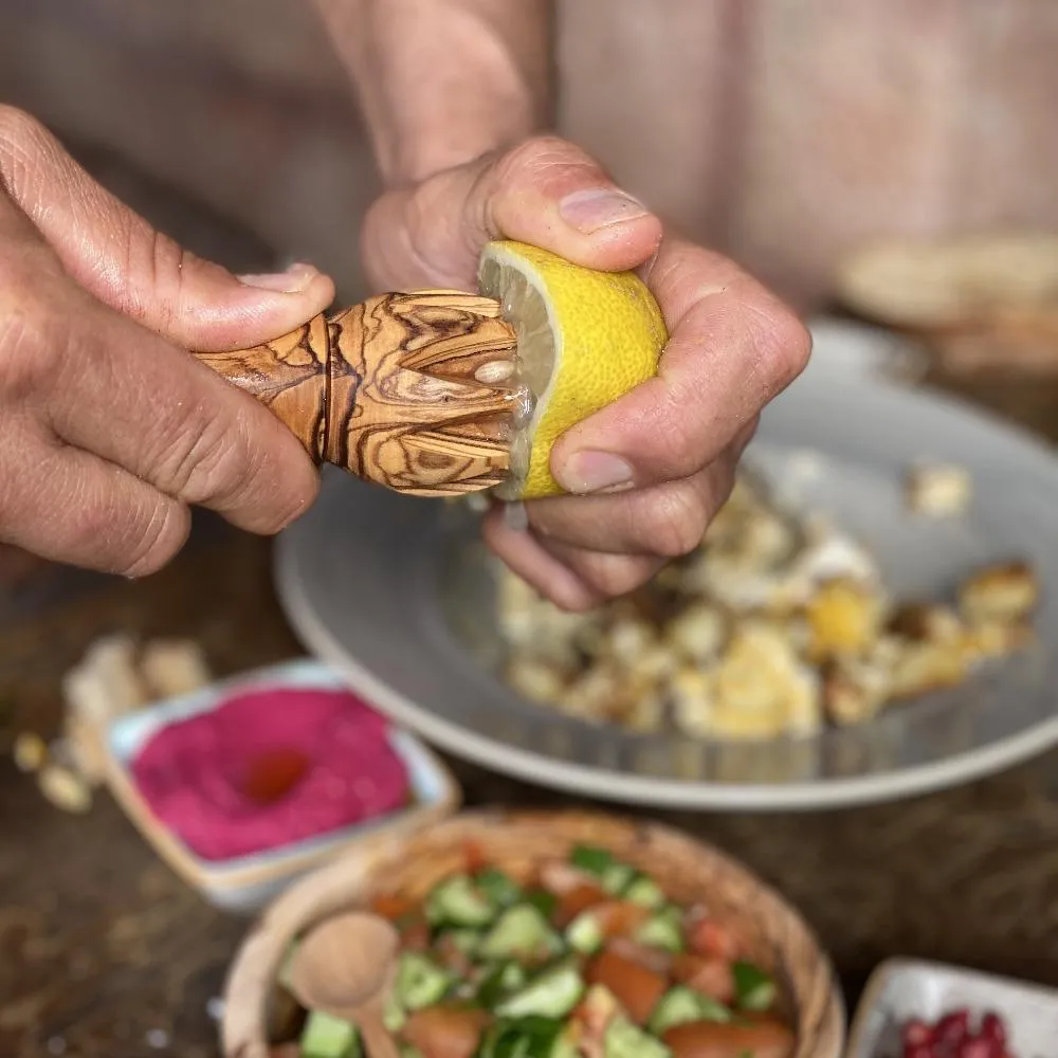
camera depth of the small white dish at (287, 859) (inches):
24.5
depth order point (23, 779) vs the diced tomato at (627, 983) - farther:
point (23, 779)
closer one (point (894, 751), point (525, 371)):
point (525, 371)
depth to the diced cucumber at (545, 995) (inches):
22.0
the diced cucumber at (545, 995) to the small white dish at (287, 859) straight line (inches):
4.1
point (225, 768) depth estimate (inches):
26.2
